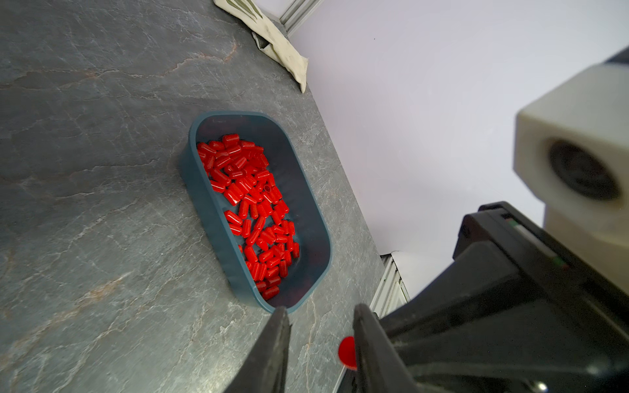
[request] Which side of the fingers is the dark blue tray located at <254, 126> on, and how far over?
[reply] Left: 9.6 cm.
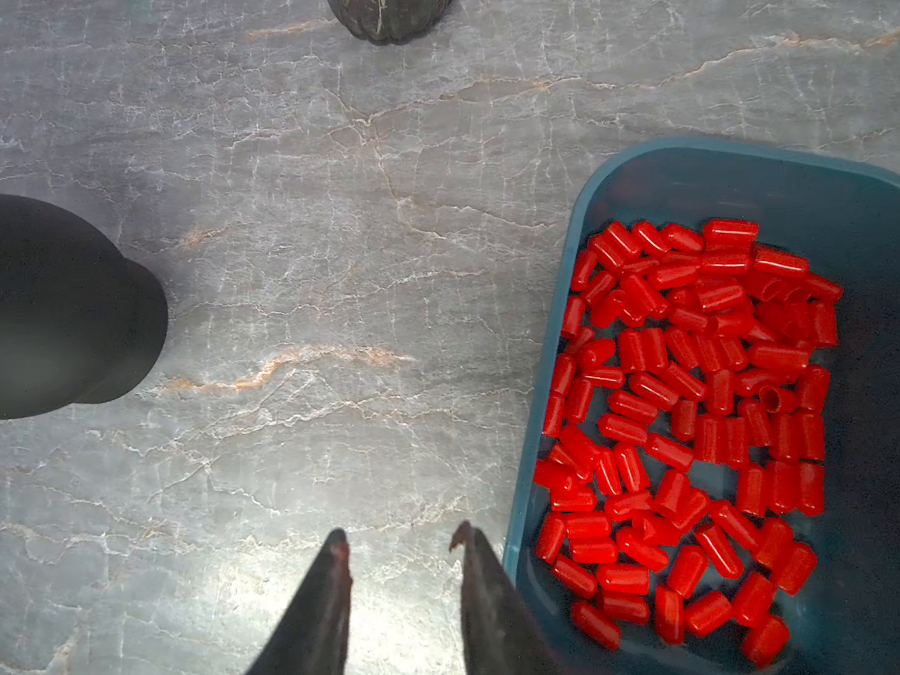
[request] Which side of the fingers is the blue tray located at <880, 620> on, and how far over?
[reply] Right: 20.2 cm.
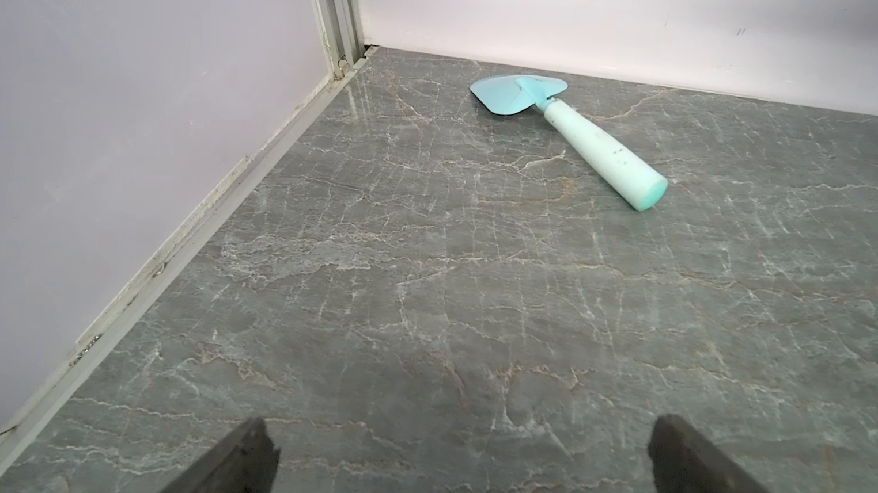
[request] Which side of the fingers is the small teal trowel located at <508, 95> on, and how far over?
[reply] Right: 4.5 cm.
